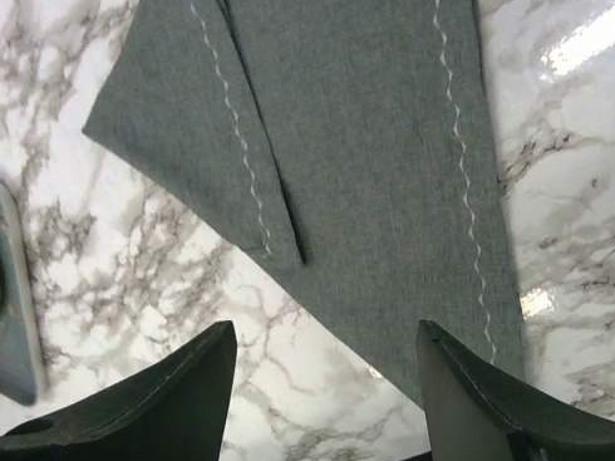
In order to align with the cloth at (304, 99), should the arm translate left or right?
left
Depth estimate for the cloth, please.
around 34.8 cm
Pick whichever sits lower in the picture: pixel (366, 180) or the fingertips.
the fingertips
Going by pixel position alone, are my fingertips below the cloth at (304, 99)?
yes
